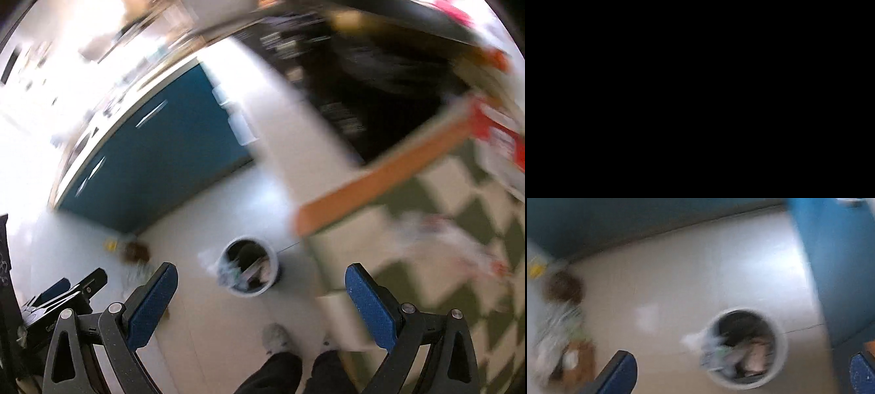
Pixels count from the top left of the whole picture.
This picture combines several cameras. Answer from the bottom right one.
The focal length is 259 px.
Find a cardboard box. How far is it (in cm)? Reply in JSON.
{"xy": [579, 364], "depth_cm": 91.4}
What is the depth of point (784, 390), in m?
0.901
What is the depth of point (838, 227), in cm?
52.5
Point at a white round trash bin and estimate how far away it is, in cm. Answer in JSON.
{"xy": [781, 353], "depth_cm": 70.9}
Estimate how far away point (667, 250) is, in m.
1.214
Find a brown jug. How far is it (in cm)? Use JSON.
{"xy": [562, 288], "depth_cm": 103.3}
